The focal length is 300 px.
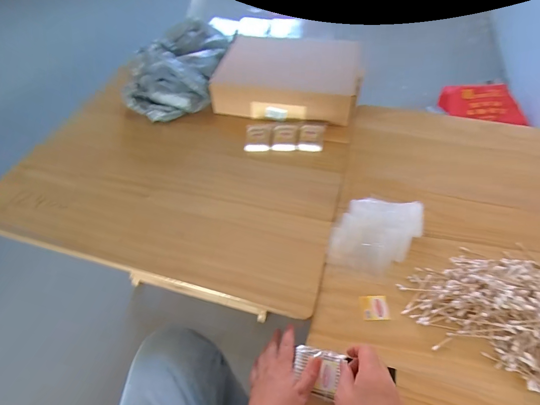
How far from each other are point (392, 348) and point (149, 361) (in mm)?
389

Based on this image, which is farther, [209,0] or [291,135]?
[209,0]

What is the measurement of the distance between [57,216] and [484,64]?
2.027 m

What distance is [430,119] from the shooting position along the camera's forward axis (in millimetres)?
761

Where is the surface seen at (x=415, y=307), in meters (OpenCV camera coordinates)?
(0.234, 0.169, 0.488)

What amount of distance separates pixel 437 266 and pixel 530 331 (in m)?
0.144

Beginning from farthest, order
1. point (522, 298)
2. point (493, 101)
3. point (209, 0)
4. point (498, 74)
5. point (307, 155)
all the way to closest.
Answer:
point (498, 74), point (493, 101), point (209, 0), point (307, 155), point (522, 298)

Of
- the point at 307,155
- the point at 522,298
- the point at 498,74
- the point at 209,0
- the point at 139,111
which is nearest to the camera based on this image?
the point at 522,298

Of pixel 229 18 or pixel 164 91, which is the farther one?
pixel 229 18

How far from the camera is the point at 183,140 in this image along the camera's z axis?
0.743 metres

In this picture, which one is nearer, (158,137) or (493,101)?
(158,137)

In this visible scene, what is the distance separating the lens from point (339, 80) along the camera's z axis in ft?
3.451

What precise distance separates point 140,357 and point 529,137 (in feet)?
3.052

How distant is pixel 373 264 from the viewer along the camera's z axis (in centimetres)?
52.9

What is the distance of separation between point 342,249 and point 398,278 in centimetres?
10.3

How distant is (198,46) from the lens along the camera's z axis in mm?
877

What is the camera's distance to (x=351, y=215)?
0.567 meters

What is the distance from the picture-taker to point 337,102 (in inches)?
27.90

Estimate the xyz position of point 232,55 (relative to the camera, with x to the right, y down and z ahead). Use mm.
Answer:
(-103, -402, 830)

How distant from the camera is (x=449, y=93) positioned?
4.410ft

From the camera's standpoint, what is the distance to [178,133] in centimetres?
76.5

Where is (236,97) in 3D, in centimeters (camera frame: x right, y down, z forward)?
(-8.3, -26.3, 75.8)

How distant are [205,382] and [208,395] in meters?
0.019
